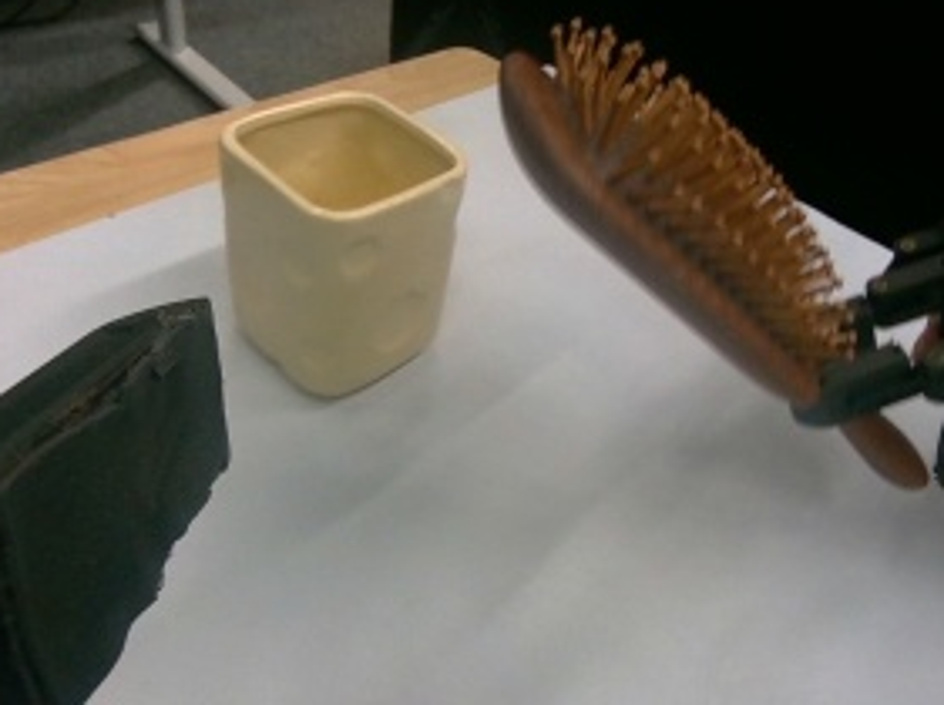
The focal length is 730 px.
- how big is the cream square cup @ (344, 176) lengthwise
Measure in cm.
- 13.8 centimeters, roughly.
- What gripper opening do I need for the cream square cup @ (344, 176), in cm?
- 9.7 centimeters, roughly.
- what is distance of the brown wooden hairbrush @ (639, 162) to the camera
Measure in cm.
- Approximately 19.3 centimeters.
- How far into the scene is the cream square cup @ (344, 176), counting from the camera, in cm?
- 35.5 centimeters.
